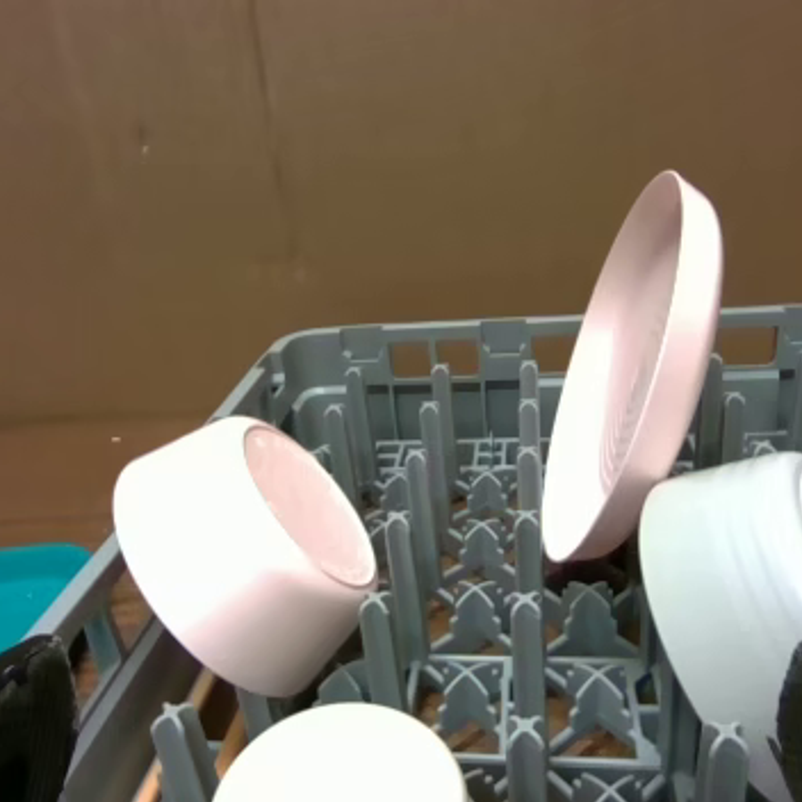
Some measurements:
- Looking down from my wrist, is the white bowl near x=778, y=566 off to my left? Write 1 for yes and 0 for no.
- 0
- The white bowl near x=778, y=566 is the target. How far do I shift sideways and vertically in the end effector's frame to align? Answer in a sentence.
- Move 9.8 cm right and 5.4 cm down.
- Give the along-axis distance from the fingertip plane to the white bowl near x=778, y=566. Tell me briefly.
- 9.7 cm ahead.
